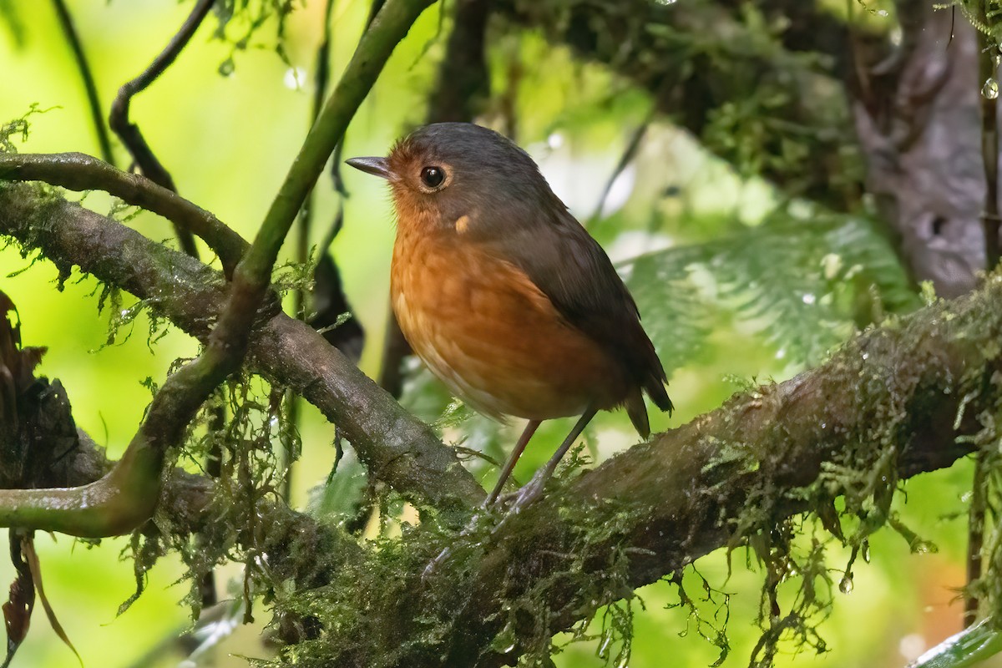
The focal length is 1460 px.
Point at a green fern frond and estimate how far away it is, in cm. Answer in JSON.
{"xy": [771, 285], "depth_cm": 55.2}
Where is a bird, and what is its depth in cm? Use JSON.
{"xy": [509, 290], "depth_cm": 41.8}
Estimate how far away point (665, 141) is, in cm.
66.2
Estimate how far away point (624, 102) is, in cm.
64.0
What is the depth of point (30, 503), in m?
0.347
